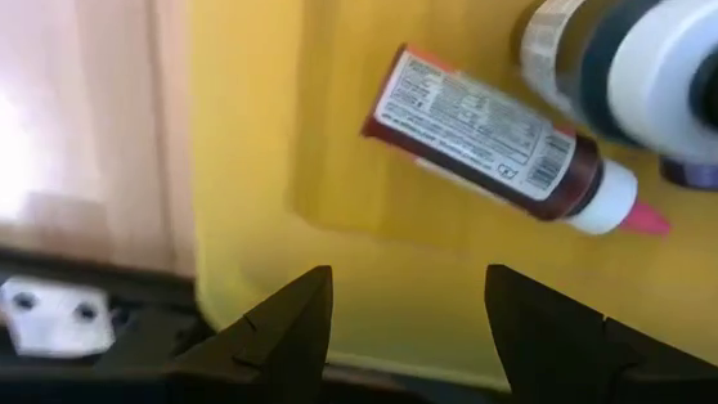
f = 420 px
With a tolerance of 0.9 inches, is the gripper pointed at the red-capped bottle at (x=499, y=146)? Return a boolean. false
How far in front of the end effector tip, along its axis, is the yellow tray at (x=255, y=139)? 3.0 inches
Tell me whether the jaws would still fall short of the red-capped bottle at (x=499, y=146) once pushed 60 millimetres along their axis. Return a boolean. false
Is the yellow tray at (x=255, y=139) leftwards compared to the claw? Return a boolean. true
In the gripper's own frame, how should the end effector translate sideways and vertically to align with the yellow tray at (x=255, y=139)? 2.4 inches to the left and 0.9 inches up
